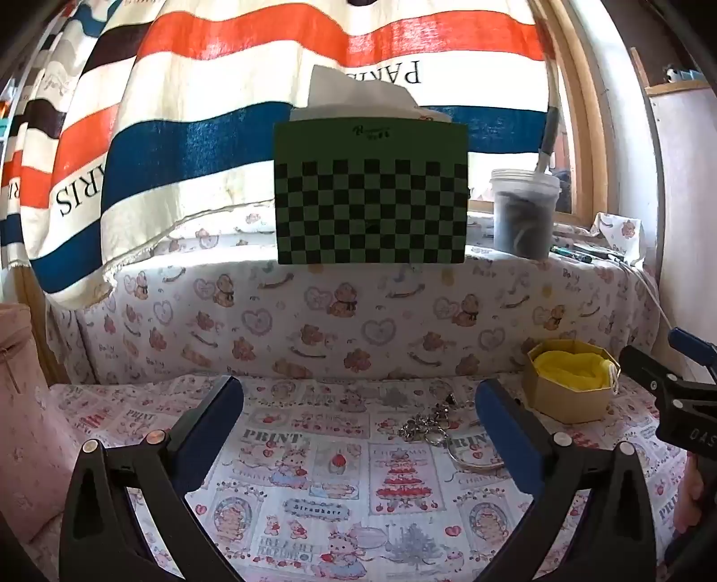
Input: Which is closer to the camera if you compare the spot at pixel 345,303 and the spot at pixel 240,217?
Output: Comparing the spot at pixel 345,303 with the spot at pixel 240,217, the nearer to the camera is the spot at pixel 345,303.
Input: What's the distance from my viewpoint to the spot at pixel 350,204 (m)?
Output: The spot at pixel 350,204 has a depth from the camera of 0.224 metres.
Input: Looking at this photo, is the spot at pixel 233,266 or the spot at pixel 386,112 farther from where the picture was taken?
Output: Out of the spot at pixel 233,266 and the spot at pixel 386,112, the one further from the camera is the spot at pixel 233,266.
